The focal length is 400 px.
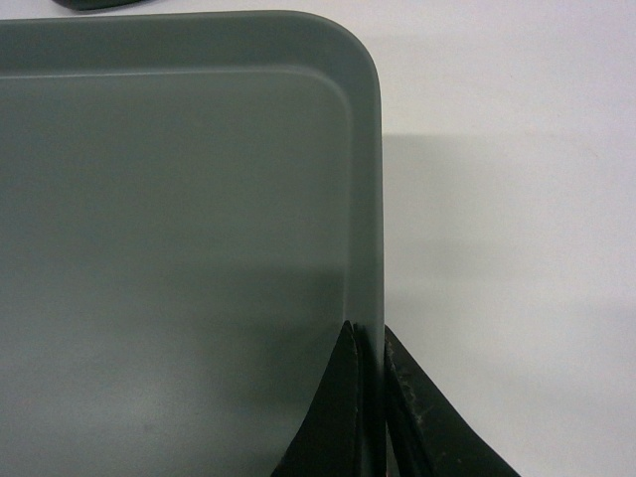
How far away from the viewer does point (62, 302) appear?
0.367 feet

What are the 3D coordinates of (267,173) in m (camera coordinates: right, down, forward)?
(-0.018, -0.023, 0.128)

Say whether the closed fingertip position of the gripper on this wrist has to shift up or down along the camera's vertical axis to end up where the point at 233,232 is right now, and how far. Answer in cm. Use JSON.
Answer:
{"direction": "up", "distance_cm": 2.7}

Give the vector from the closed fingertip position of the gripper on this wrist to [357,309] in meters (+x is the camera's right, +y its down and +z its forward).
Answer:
(-0.001, -0.006, 0.001)

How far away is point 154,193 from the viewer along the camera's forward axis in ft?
0.414

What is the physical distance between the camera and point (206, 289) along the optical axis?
0.369 ft

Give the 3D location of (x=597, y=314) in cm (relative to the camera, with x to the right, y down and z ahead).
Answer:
(11.0, 2.8, 15.9)

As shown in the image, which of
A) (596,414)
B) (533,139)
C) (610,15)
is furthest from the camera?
(610,15)

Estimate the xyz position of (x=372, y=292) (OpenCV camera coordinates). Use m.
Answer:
(0.011, 0.012, 0.096)

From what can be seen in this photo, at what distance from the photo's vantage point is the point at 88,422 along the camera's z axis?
0.327ft

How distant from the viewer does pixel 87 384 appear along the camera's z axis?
0.339 ft

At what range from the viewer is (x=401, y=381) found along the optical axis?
0.254 ft

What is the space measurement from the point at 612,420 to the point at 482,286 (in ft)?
0.218

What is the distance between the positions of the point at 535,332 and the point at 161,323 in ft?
0.461

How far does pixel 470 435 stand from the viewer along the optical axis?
0.214 ft

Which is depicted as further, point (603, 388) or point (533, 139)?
point (533, 139)

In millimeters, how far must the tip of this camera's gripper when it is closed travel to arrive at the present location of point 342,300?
13

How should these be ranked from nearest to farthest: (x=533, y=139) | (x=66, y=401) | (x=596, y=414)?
(x=66, y=401) < (x=596, y=414) < (x=533, y=139)

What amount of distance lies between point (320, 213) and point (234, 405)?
59 mm

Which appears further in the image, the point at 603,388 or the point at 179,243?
the point at 603,388

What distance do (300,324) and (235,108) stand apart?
0.260 ft

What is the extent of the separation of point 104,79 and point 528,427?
8.08 inches

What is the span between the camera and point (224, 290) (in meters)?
0.112

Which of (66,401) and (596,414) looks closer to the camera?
(66,401)

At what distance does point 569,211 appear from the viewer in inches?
7.11

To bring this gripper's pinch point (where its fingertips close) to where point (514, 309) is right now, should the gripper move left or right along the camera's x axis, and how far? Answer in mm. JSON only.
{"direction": "right", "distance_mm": 70}

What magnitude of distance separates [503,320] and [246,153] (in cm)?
12.1
